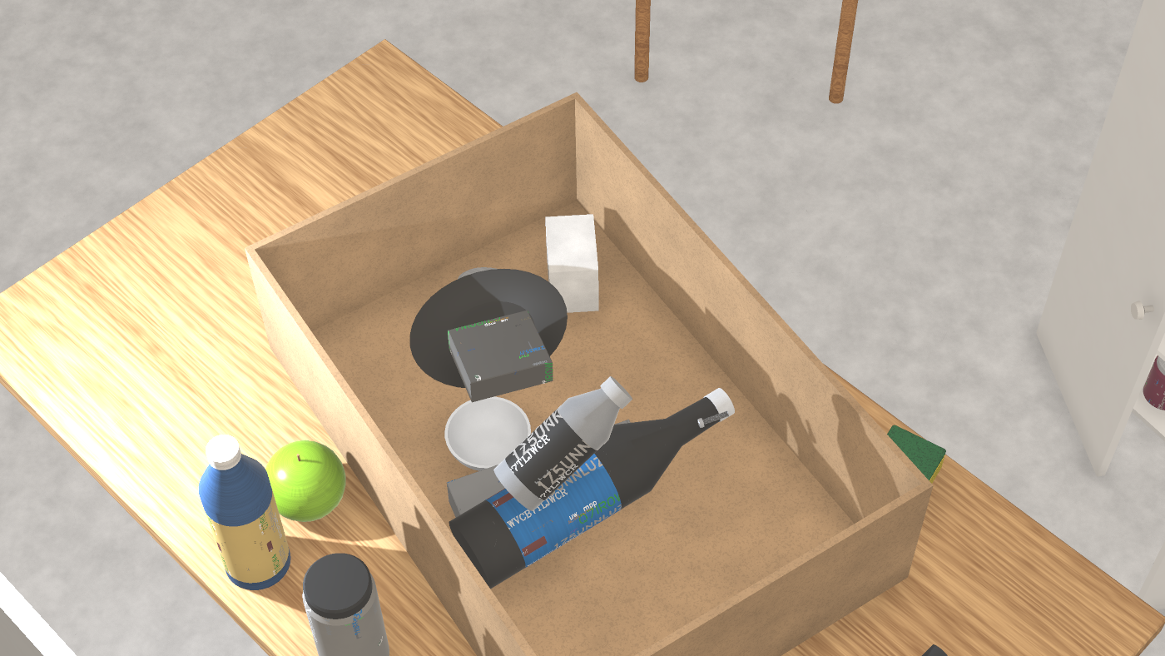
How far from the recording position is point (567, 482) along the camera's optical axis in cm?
168.3

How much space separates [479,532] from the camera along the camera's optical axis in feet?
5.447

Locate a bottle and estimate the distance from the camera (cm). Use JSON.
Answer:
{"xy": [562, 444], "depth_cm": 162.1}

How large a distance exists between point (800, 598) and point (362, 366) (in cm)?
56.1

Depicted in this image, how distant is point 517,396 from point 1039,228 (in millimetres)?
1626

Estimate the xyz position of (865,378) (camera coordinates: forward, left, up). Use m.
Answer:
(3.000, -0.483, -0.086)

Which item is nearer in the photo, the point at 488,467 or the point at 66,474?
the point at 488,467

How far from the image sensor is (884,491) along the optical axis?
167.7 centimetres

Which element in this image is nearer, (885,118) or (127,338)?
(127,338)

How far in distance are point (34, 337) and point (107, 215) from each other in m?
1.360

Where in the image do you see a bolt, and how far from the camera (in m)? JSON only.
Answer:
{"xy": [711, 419], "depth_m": 1.734}

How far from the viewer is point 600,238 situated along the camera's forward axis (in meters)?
2.000

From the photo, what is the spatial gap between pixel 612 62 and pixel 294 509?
1.901m

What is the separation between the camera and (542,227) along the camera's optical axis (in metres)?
2.011

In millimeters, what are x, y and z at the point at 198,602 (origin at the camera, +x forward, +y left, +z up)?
(2754, 602, -429)

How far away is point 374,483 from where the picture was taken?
5.731ft

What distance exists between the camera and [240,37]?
352.3 cm

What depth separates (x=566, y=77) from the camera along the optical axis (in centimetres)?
344.4
